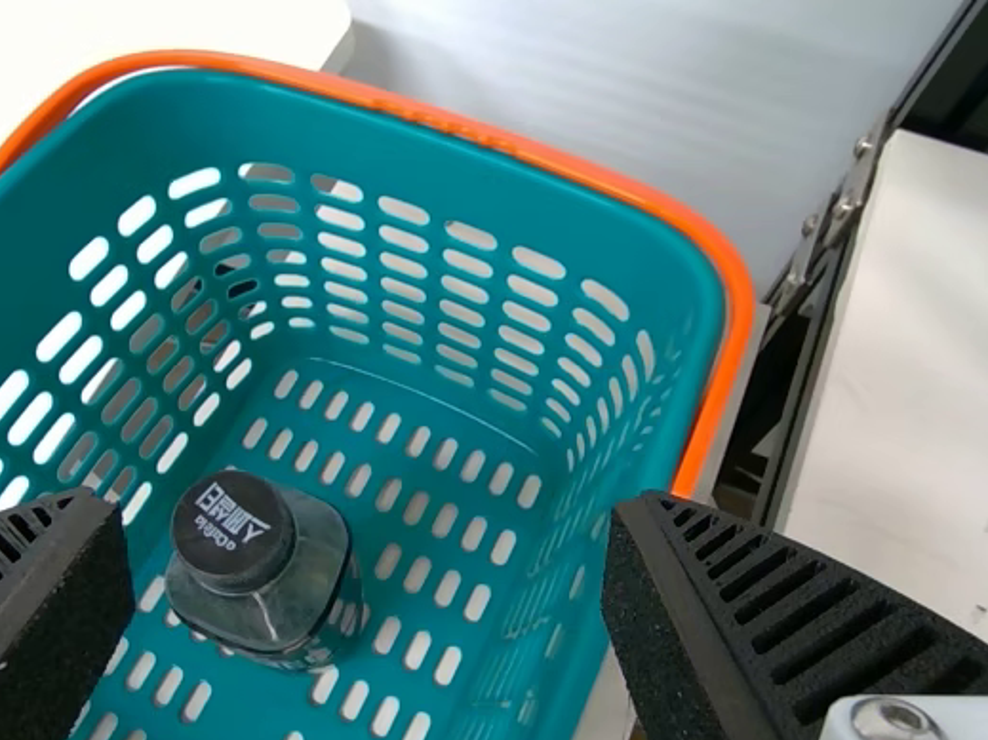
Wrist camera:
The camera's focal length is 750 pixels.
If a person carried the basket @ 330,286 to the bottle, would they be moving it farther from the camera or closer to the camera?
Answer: closer
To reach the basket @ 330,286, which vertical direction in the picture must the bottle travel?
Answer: up
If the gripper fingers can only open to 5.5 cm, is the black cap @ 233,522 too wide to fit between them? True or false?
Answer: False.
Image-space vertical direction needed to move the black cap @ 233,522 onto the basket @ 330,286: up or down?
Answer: up
